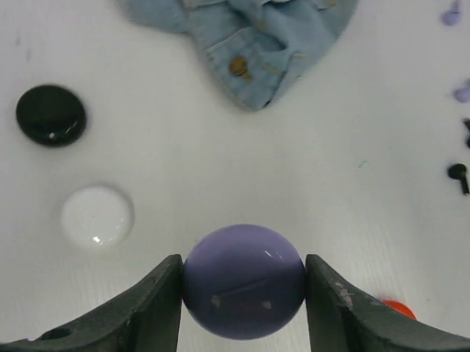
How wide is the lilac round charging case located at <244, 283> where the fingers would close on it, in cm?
4.5 centimetres

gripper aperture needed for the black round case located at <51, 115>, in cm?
4.9 centimetres

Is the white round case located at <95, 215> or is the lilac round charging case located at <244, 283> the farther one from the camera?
the white round case

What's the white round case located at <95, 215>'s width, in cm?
5.1 centimetres

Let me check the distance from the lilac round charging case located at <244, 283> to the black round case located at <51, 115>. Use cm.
22.6 centimetres

